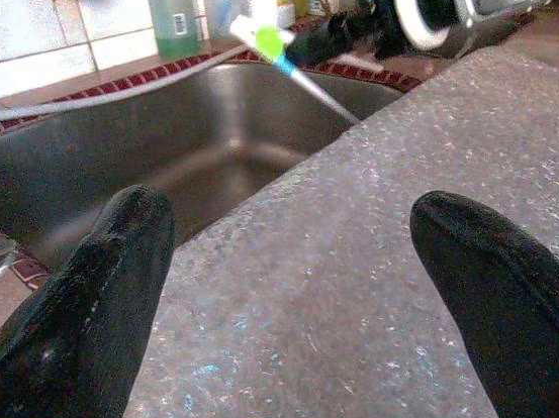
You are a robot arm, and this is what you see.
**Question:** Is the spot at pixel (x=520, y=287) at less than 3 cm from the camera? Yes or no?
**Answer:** no

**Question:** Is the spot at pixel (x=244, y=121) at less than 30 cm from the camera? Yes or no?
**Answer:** no

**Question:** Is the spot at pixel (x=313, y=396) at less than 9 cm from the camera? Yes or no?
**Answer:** no

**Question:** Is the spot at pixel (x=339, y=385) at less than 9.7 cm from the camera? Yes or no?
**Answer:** no

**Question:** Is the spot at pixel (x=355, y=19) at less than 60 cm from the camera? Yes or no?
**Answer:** yes

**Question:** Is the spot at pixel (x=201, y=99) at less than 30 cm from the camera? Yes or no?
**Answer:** no

